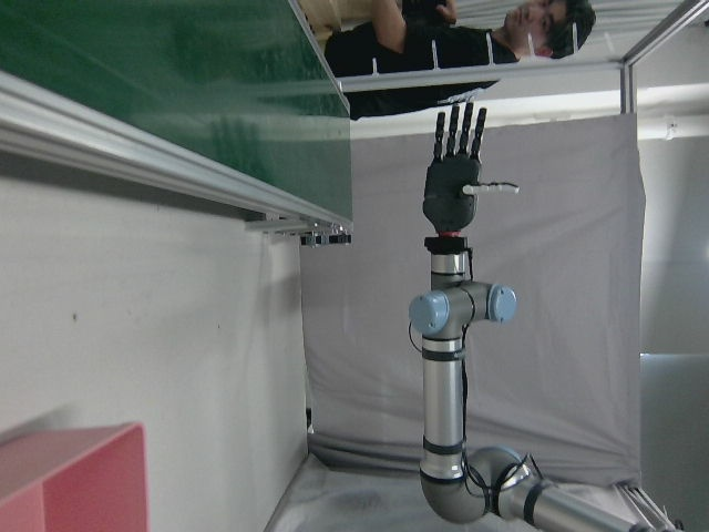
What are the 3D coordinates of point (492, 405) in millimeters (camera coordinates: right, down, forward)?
(382, 390, 1433)

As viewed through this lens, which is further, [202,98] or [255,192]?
[255,192]

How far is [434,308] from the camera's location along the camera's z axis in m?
0.926

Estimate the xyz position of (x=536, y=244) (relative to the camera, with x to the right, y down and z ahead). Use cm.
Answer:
(49.4, -5.9, 140.1)

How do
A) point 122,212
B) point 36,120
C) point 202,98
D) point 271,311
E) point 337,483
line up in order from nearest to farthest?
point 36,120 → point 202,98 → point 122,212 → point 271,311 → point 337,483

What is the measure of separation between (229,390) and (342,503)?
54.2cm

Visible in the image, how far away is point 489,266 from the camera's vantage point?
142.3 cm

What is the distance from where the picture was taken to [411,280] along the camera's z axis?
1459 millimetres

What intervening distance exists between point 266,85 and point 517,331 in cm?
109.1

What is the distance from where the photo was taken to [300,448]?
1444 mm

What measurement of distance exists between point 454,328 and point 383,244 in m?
0.549

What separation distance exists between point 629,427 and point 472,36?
4.146ft

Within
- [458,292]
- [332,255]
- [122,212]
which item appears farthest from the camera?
[332,255]

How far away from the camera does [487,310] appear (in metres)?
1.005

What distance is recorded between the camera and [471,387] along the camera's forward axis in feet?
4.724

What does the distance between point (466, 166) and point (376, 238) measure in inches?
18.33

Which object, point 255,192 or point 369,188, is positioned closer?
point 255,192

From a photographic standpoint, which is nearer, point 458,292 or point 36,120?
point 36,120

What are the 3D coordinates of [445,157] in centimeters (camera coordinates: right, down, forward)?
(18.9, -22.8, 108.1)

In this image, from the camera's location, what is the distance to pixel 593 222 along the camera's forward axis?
1.377 metres

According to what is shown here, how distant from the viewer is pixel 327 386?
152.0 centimetres

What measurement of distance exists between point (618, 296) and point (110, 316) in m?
1.266

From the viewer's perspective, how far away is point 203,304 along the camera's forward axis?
84.1 cm
